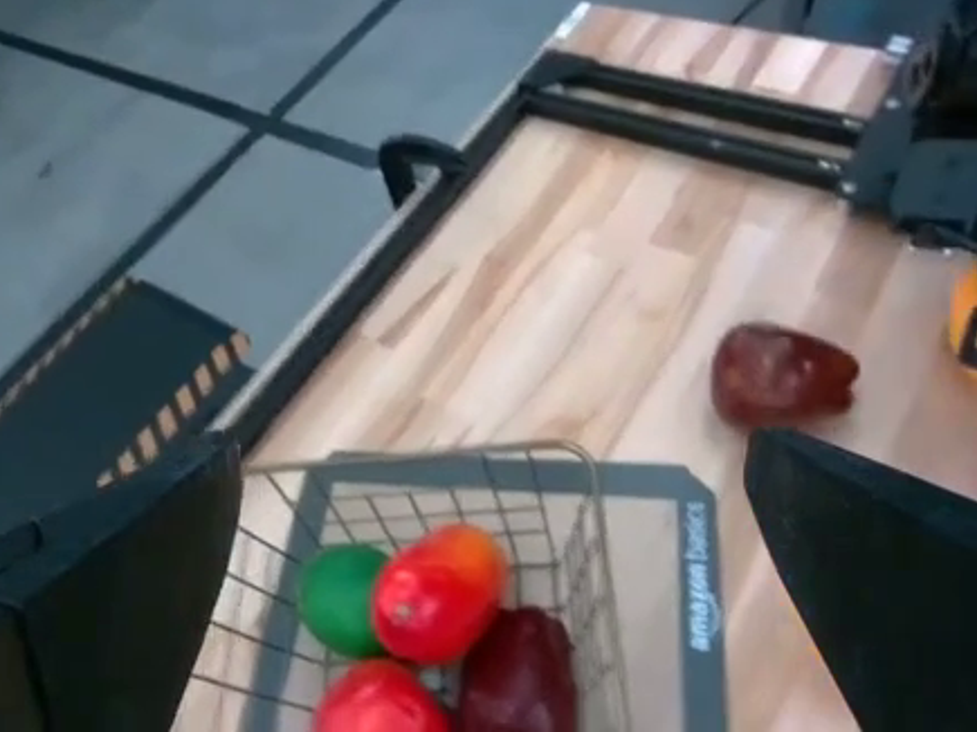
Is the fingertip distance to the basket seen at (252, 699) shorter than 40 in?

Yes

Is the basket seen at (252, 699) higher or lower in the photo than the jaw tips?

Lower

